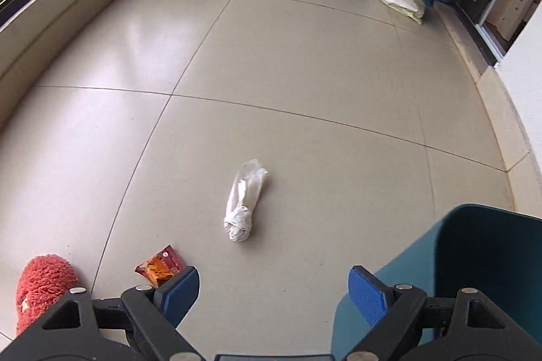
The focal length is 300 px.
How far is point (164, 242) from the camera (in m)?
0.474
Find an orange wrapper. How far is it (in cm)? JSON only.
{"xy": [160, 264], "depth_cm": 44.0}
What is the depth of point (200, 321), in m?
0.424
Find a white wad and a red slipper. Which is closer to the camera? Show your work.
White wad: at (243, 208), depth ≈ 48.2 cm
Red slipper: at (41, 287), depth ≈ 33.7 cm
Compare the depths: 33.7 < 48.2
Closer: red slipper
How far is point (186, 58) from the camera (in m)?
0.689
